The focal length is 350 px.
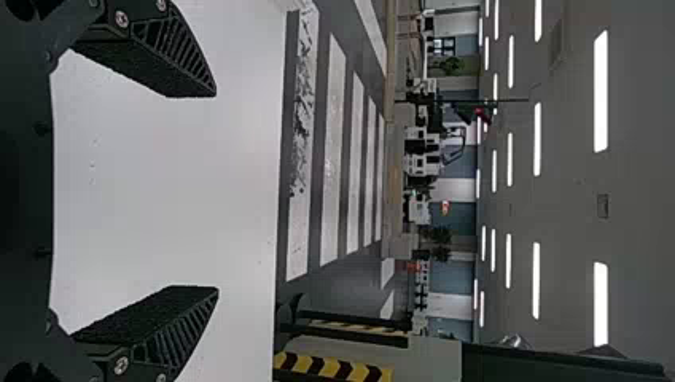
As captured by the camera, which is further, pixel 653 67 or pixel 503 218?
pixel 503 218

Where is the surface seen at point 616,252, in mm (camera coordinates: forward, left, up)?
(3246, -2595, -595)

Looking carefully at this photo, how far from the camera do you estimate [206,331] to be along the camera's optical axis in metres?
0.48

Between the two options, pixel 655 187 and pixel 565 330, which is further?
pixel 565 330

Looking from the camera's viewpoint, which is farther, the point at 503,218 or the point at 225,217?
the point at 503,218

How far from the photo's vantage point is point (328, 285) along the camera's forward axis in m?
3.51

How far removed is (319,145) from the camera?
3.12 metres

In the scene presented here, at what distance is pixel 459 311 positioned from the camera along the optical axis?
14.05m

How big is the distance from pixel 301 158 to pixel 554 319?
4477 mm

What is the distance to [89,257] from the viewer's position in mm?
318

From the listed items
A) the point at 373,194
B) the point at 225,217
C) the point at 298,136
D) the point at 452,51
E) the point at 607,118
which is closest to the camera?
the point at 225,217

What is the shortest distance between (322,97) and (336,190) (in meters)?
0.99

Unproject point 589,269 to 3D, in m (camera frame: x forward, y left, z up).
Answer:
(3.804, -2.739, -0.892)

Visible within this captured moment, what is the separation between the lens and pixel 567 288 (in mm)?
4419

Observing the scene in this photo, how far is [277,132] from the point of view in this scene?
0.67m

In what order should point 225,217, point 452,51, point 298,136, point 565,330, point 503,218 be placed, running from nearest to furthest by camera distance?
point 225,217, point 298,136, point 565,330, point 503,218, point 452,51

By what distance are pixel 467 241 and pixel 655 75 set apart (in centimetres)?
1185.2

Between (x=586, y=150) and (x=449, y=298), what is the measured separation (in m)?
11.45

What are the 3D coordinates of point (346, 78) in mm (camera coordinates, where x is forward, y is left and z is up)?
(3912, -38, 1255)

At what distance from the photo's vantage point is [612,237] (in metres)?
3.35

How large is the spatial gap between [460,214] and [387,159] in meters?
8.14

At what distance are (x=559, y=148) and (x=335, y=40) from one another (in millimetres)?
3582

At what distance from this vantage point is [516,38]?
7774 mm
